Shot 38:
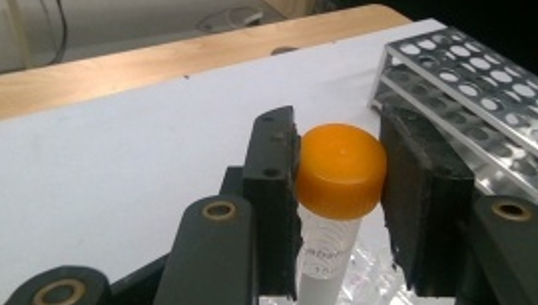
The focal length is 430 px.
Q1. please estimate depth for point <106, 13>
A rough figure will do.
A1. ~1957 millimetres

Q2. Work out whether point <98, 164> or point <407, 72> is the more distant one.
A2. point <407, 72>

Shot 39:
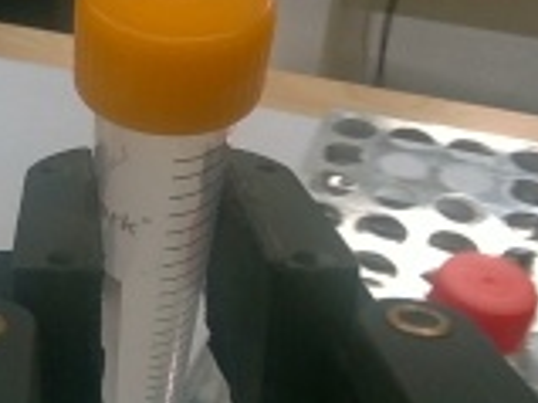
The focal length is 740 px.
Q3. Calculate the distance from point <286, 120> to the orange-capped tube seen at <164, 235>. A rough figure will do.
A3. ~406 millimetres

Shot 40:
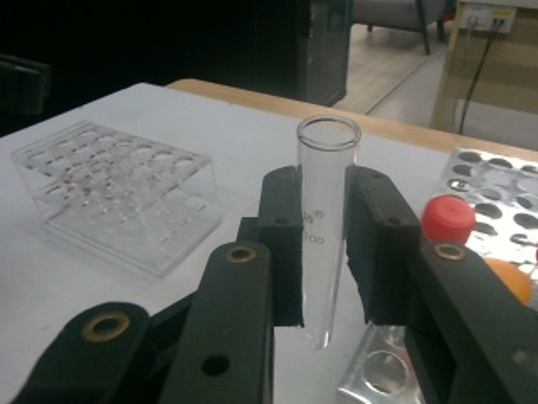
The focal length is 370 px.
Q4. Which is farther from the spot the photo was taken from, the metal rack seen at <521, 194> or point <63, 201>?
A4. point <63, 201>

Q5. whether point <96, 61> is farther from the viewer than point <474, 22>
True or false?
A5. false

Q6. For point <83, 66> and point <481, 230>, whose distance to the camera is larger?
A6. point <83, 66>

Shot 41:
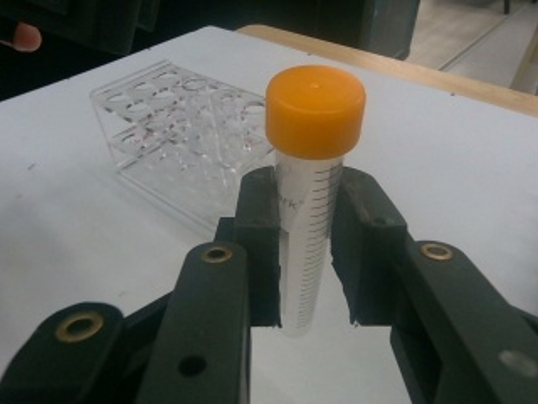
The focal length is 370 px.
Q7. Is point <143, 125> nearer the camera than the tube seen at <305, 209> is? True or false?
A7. false

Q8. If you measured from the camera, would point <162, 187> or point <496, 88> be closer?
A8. point <162, 187>

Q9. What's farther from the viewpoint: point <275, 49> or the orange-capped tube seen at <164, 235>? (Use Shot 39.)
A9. point <275, 49>

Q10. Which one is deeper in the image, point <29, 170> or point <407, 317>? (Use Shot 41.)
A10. point <29, 170>

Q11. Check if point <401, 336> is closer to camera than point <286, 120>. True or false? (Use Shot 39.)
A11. true

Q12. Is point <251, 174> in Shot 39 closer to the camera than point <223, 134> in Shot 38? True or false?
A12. true

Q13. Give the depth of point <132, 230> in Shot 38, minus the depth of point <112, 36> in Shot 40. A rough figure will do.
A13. -747 millimetres

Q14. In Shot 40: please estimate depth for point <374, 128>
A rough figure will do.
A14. ~539 millimetres

